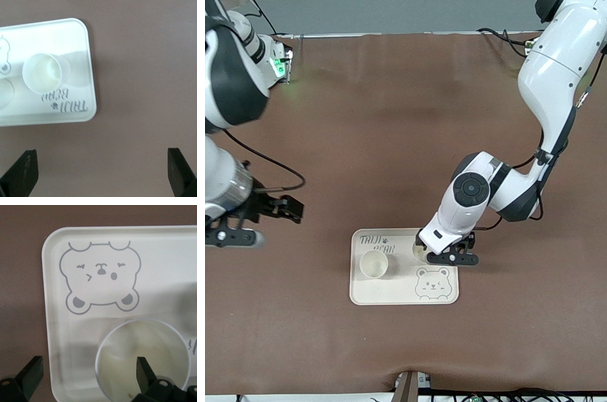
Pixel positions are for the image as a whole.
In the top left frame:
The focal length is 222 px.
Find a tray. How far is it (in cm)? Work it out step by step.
Pixel: (79, 48)
Opposite edges: (19, 25), (30, 125)
Size in pixels = sqrt((30 - 19)^2 + (125 - 25)^2) = 101 px
Real size: about 22.6 cm
Distance = focal length * real size / size in pixels = 222 * 22.6 / 101 = 49.7 cm
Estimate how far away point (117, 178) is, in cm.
49.7
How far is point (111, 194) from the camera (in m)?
0.50
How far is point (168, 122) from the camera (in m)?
0.47
